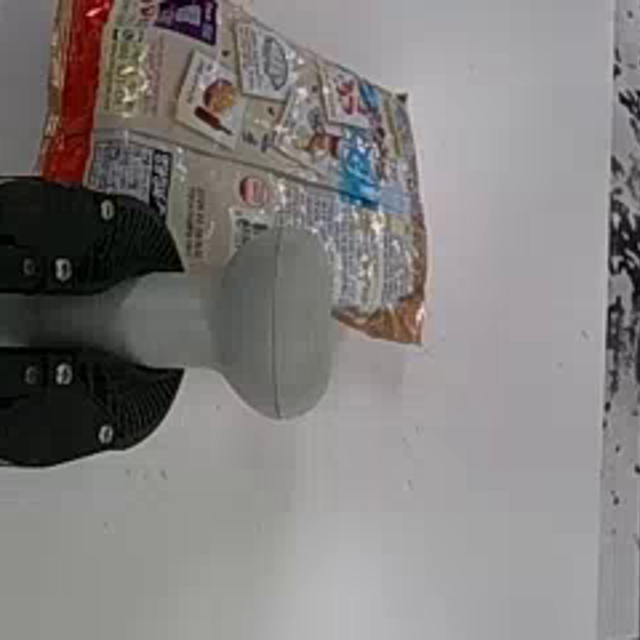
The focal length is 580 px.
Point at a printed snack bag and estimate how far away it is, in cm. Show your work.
Position in the image: (209, 121)
Endpoints: (51, 76), (421, 214)
Size in the image = √((421 - 51)² + (214 - 76)²) = 395 px
True size ≈ 20.2 cm
Distance from the camera = focal length × true size / size in the image = 580 × 20.2 / 395 = 29.7 cm
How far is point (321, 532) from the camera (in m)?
0.34
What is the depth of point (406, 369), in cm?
39.4
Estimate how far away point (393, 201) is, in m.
0.33
